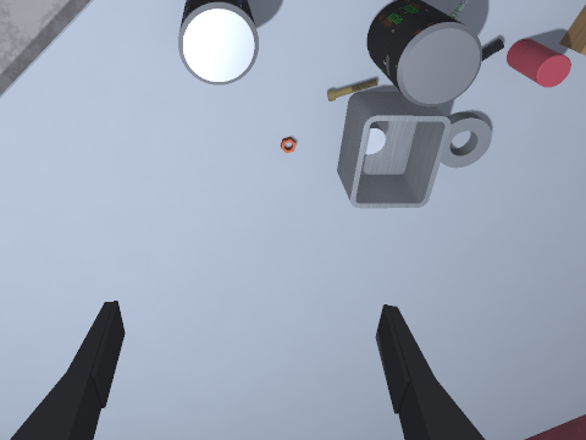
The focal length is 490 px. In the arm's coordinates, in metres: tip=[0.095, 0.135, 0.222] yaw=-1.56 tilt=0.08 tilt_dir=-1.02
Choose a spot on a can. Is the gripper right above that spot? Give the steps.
Can: pixel (217, 40)
Going straight down, the gripper lands at: (225, 50)
Error right in the picture ≈ -0.006 m
Error up in the picture ≈ 0.007 m
Picture right, in the arm's axes = (cos(yaw), sin(yaw)) = (cos(-1.56), sin(-1.56)) = (0.011, -1.000)
Picture up, in the arm's axes = (-sin(yaw), cos(yaw)) = (1.000, 0.011)
Move = error right * picture right + error up * picture up = -0.006 * (0.011, -1.000) + 0.007 * (1.000, 0.011) = (0.007, 0.006) m
Goal = tip + move = (0.095, 0.135) + (0.007, 0.006) = (0.102, 0.141) m
Length of the move = sqrt(0.007^2 + 0.006^2) = 0.009 m
Lined up (within 0.02 m)? 0.009 < 0.02, so yes
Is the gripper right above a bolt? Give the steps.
Bolt: pixel (350, 89)
Going straight down, the gripper lands at: (225, 50)
Error right in the picture ≈ 0.138 m
Error up in the picture ≈ -0.076 m
Picture right, in the arm's axes = (cos(yaw), sin(yaw)) = (cos(-1.56), sin(-1.56)) = (0.011, -1.000)
Picture up, in the arm's axes = (-sin(yaw), cos(yaw)) = (1.000, 0.011)
Move = error right * picture right + error up * picture up = 0.138 * (0.011, -1.000) + (-0.076) * (1.000, 0.011) = (-0.074, -0.139) m
Goal = tip + move = (0.095, 0.135) + (-0.074, -0.139) = (0.021, -0.004) m
Length of the move = sqrt((-0.074)^2 + (-0.139)^2) = 0.157 m
Lined up (within 0.02 m)? 0.157 >= 0.02, so no
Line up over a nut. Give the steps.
Nut: pixel (288, 148)
Going straight down, the gripper lands at: (225, 50)
Error right in the picture ≈ 0.074 m
Error up in the picture ≈ -0.149 m
Picture right, in the arm's axes = (cos(yaw), sin(yaw)) = (cos(-1.56), sin(-1.56)) = (0.011, -1.000)
Picture up, in the arm's axes = (-sin(yaw), cos(yaw)) = (1.000, 0.011)
Move = error right * picture right + error up * picture up = 0.074 * (0.011, -1.000) + (-0.149) * (1.000, 0.011) = (-0.148, -0.076) m
Goal = tip + move = (0.095, 0.135) + (-0.148, -0.076) = (-0.053, 0.059) m
Length of the move = sqrt((-0.148)^2 + (-0.076)^2) = 0.166 m
Already lined up (within 0.02 m)? 0.166 >= 0.02, so no
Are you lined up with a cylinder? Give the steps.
Cylinder: pixel (375, 139)
Going straight down, the gripper lands at: (225, 50)
Error right in the picture ≈ 0.166 m
Error up in the picture ≈ -0.125 m
Picture right, in the arm's axes = (cos(yaw), sin(yaw)) = (cos(-1.56), sin(-1.56)) = (0.011, -1.000)
Picture up, in the arm's axes = (-sin(yaw), cos(yaw)) = (1.000, 0.011)
Move = error right * picture right + error up * picture up = 0.166 * (0.011, -1.000) + (-0.125) * (1.000, 0.011) = (-0.123, -0.167) m
Goal = tip + move = (0.095, 0.135) + (-0.123, -0.167) = (-0.028, -0.032) m
Length of the move = sqrt((-0.123)^2 + (-0.167)^2) = 0.207 m
Lined up (within 0.02 m)? 0.207 >= 0.02, so no
